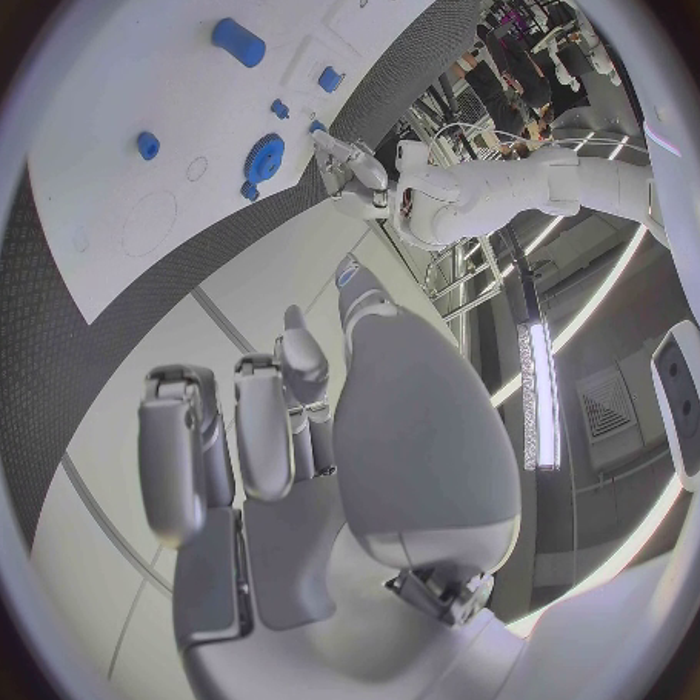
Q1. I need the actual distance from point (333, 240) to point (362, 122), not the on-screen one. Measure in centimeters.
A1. 87.9 centimeters.

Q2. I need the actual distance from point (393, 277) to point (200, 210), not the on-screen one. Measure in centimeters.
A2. 126.1 centimeters.

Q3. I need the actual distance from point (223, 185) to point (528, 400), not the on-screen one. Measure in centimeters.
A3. 76.9 centimeters.

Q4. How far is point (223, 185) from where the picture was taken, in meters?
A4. 0.192 meters.

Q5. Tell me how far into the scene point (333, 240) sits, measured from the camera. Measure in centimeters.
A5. 121.4 centimeters.

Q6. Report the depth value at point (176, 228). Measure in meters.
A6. 0.166 meters.

